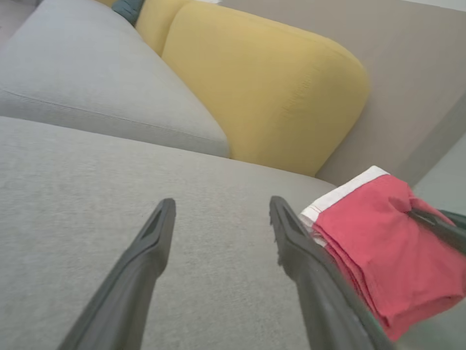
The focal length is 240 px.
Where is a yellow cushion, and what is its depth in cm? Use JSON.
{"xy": [278, 82], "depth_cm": 61.7}
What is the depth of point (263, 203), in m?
0.344
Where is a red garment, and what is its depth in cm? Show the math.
Position in the image: (410, 277)
Endpoints: (351, 181), (440, 312)
Size in pixels = √((440 − 351)² + (312 − 181)²) = 158 px
Physical size ≈ 16.3 cm
Distance = focal length × physical size ÷ size in pixels = 240 × 16.3 ÷ 158 = 24.8 cm
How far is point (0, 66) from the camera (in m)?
0.419
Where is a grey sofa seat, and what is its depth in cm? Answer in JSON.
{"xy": [76, 76], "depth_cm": 48.0}
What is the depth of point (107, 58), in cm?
65.4
